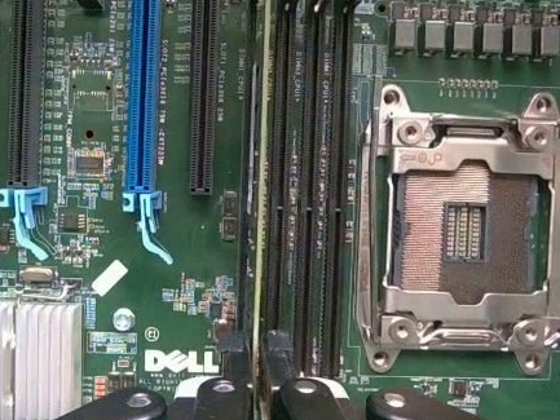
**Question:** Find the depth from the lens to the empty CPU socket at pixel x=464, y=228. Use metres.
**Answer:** Depth: 0.190 metres.

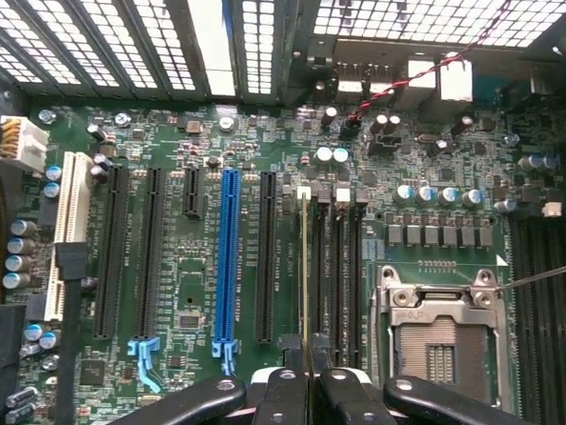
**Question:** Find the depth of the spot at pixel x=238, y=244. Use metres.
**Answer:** Depth: 0.205 metres.

